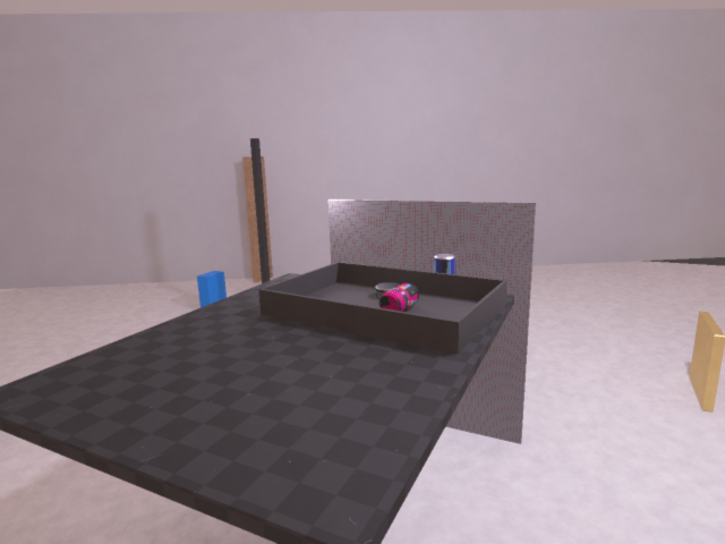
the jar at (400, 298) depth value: 1.3m
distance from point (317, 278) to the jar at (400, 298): 0.4m
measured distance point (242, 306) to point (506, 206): 1.0m
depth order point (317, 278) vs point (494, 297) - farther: point (317, 278)
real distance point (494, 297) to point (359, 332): 0.4m
